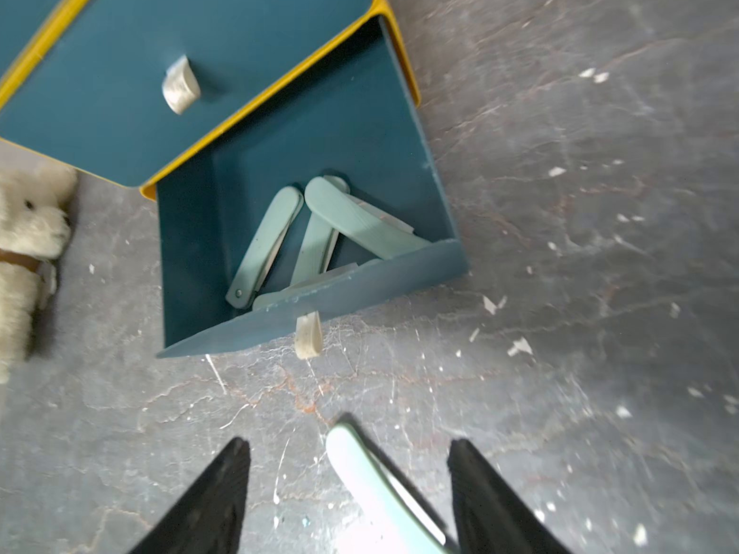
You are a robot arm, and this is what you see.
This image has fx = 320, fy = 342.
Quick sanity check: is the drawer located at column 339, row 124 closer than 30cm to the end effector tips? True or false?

True.

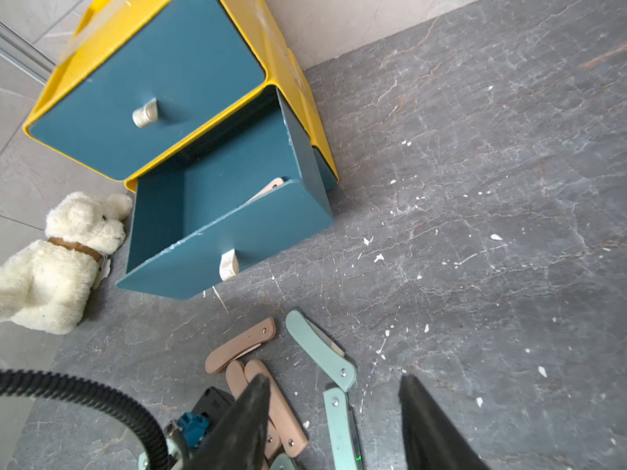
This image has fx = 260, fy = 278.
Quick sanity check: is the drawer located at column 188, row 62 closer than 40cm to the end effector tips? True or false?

True.

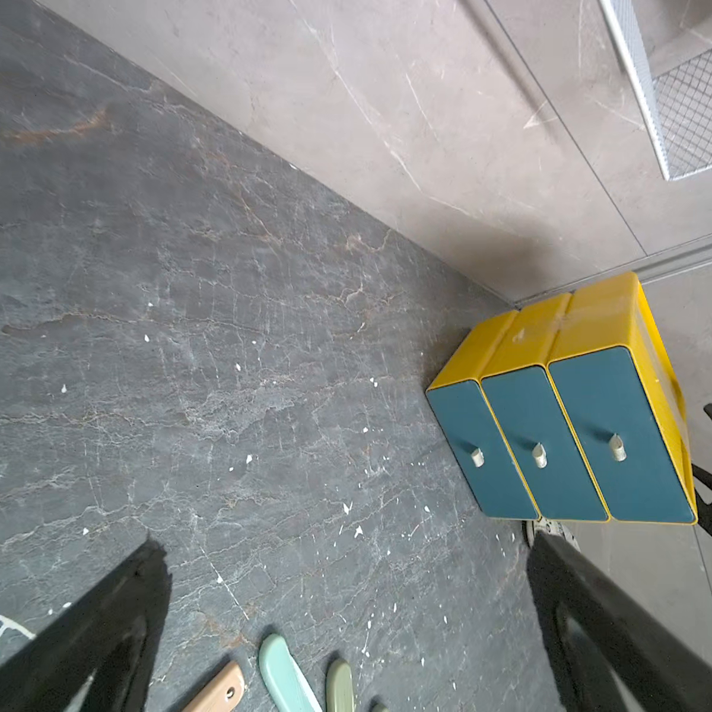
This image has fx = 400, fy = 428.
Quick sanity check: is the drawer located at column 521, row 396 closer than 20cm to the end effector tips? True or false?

False.

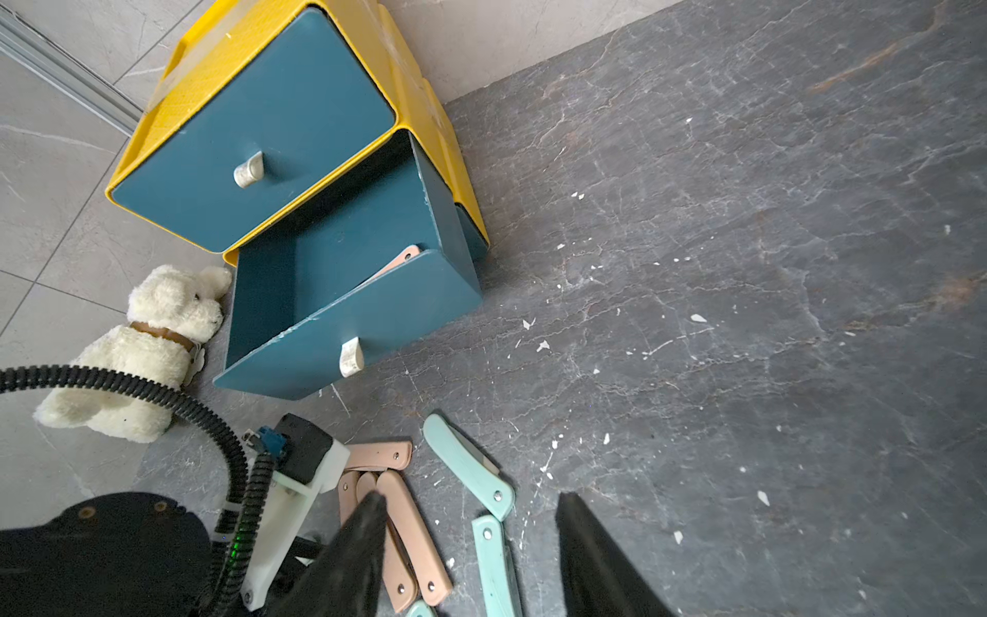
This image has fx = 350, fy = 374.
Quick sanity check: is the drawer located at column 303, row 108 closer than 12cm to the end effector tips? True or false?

False.

